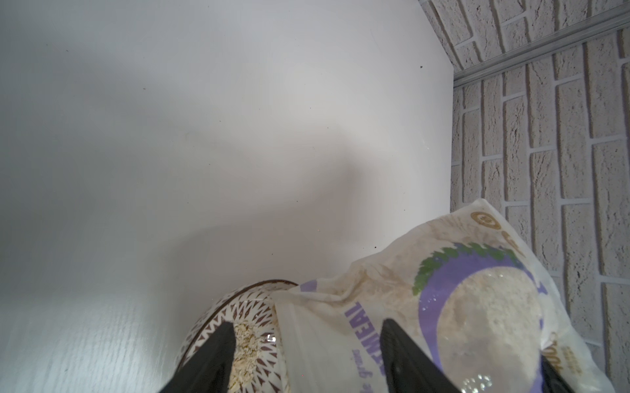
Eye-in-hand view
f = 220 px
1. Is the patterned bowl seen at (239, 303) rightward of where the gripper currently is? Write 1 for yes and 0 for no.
0
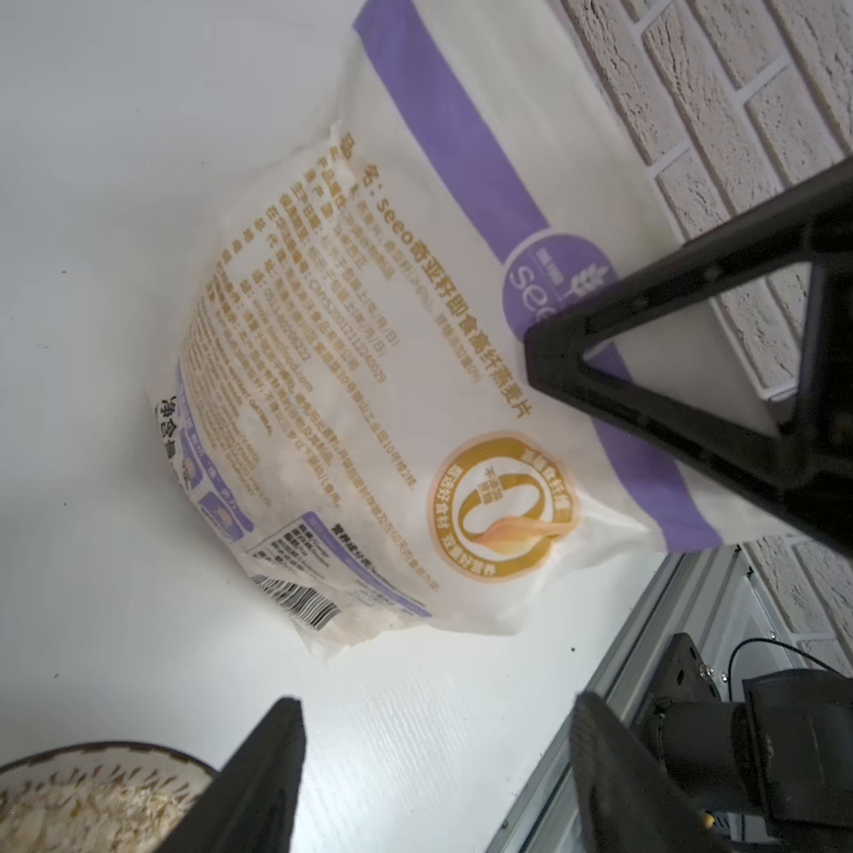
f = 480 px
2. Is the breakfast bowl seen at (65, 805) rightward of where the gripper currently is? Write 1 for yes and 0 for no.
0
